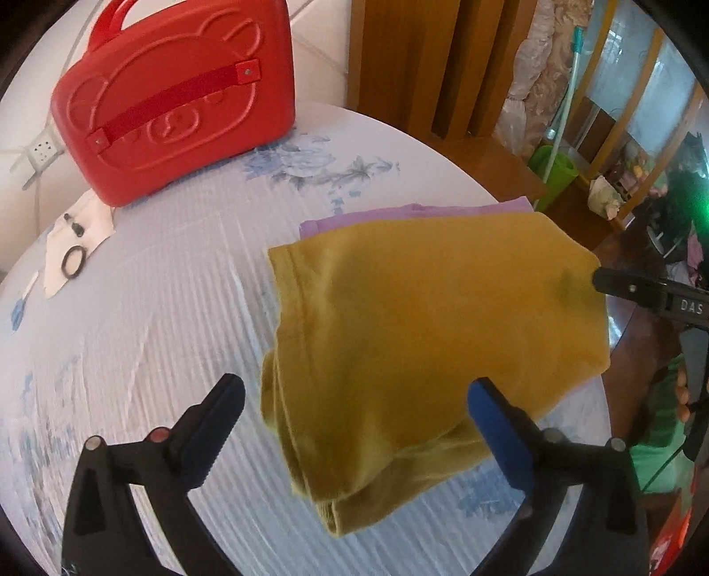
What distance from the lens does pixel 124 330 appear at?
0.206 meters

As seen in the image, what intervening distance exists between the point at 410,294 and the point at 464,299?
3.9 cm

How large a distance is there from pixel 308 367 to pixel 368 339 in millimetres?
38

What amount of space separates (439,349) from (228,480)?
18.4cm

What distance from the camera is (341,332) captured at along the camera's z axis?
0.154m

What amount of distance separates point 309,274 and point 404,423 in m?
0.116

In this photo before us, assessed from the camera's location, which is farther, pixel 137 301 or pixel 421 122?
pixel 421 122

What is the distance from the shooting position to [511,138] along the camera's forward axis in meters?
0.718

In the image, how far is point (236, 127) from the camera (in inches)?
10.24

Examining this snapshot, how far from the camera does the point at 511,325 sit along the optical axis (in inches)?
6.65

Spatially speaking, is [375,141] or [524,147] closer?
[375,141]

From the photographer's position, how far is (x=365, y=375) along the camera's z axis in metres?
0.142

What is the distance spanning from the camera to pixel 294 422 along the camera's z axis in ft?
0.391

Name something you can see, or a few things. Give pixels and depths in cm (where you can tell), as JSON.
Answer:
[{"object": "dark ring", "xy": [73, 262]}, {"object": "red case", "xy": [177, 97], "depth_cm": 18.5}, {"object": "bed", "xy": [146, 319], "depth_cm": 21.3}, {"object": "purple cloth", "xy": [399, 215]}, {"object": "white sheet", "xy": [78, 238]}]

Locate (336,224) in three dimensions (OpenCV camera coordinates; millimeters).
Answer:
(-17, -66, 235)

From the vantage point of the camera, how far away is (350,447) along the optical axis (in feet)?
0.393

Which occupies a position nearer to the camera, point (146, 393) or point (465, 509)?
point (465, 509)

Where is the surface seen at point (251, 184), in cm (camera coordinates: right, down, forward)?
(-12.5, -13.8, 29.0)
